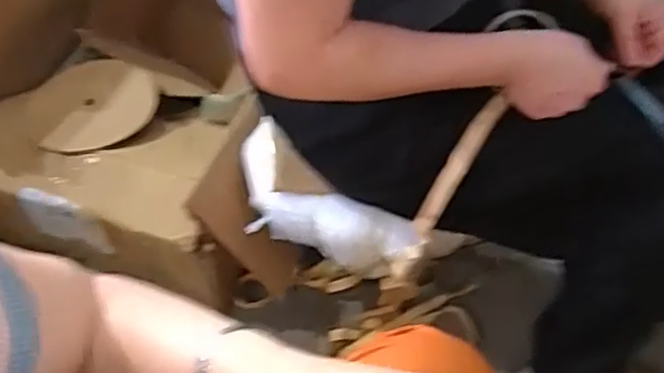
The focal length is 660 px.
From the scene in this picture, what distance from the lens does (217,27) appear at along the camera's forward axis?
1215 millimetres

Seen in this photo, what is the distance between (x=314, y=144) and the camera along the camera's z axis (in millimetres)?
702

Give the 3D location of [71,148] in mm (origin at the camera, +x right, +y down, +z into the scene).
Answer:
(-385, -57, 970)

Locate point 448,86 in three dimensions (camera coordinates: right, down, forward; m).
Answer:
(0.107, -0.092, 0.602)

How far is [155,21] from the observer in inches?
48.20

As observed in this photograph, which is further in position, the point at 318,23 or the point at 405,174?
the point at 405,174

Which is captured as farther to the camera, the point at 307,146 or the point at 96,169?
the point at 96,169

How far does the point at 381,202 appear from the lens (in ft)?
2.47

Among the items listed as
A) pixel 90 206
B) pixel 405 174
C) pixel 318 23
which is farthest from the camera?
pixel 90 206

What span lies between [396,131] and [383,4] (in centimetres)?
12.5

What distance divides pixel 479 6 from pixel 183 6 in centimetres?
65.7

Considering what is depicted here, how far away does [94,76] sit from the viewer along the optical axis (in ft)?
3.46

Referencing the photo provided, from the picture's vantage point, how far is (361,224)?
0.80 m

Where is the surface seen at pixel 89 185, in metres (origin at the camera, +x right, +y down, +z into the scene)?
(-0.348, -0.002, 0.945)

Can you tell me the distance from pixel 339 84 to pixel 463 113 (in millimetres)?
149

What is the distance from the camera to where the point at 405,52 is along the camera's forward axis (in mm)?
553

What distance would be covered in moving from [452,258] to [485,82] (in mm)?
550

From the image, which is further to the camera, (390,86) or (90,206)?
(90,206)

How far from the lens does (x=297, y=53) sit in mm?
555

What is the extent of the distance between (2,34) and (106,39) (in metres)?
0.17

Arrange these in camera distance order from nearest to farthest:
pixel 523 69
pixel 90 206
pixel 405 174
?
pixel 523 69
pixel 405 174
pixel 90 206

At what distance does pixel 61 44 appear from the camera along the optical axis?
3.851 ft

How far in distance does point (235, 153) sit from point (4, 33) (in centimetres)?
53.9
